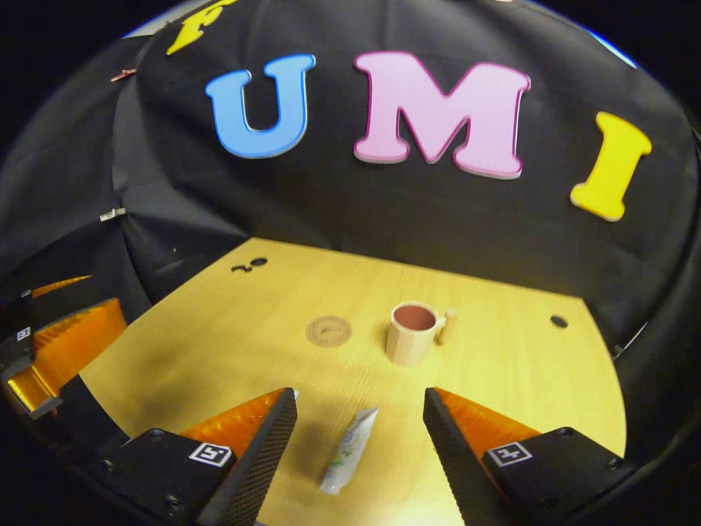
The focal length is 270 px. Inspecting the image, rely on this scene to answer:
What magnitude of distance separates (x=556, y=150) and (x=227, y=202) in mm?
907

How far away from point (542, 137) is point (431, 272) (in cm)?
50.2

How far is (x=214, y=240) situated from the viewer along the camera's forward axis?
847 mm

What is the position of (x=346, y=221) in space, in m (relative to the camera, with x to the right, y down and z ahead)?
(-0.011, -0.125, 0.681)

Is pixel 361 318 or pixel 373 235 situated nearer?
pixel 361 318

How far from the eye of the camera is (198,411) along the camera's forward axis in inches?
11.70

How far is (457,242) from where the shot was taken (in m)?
0.608

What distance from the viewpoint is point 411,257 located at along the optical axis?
0.693 metres

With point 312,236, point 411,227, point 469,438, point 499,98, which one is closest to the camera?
point 469,438

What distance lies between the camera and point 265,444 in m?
0.080

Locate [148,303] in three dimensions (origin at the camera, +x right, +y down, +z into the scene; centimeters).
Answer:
(-83.3, 17.2, 81.3)

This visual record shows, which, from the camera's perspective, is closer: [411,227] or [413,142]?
[413,142]

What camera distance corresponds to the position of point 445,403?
0.369 ft

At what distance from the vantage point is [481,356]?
0.416m

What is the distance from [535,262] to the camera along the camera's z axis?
0.554m

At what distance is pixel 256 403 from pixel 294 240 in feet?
2.330

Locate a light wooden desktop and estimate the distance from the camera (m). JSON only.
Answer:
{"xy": [229, 342], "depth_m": 0.451}

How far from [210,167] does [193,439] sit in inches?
32.30
